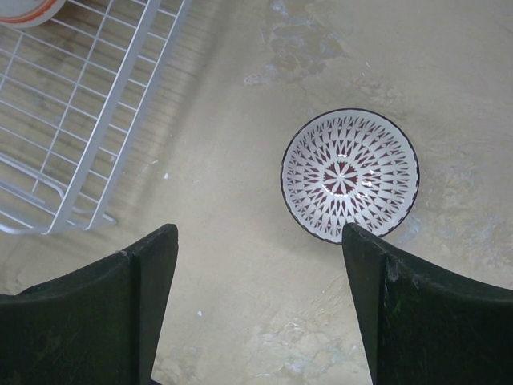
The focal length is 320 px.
How far is the rack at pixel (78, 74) displaced sideways from the gripper fingers?
a. 225mm to the right
b. 225mm to the left
Answer:
b.
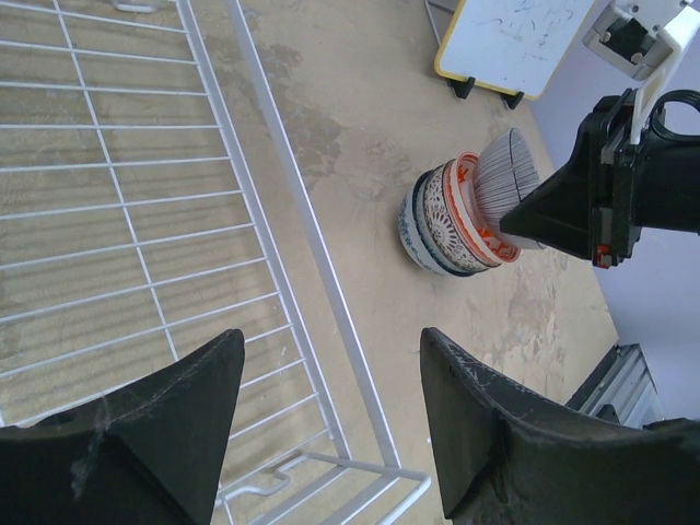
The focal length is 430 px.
How far is the rack at pixel (137, 240) displaced sideways from the gripper fingers?
a. 140mm to the left
b. 140mm to the right
Answer:
a.
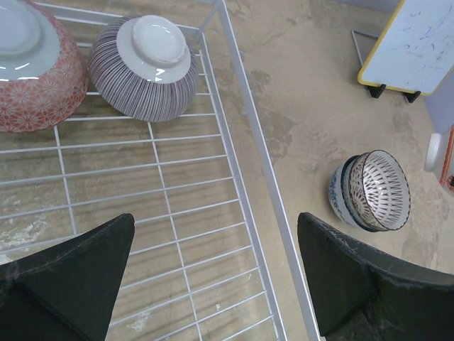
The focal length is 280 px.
How far is the rack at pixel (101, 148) displaced sideways from the gripper fingers?
a. 131mm to the left
b. 131mm to the right
Answer:
a.
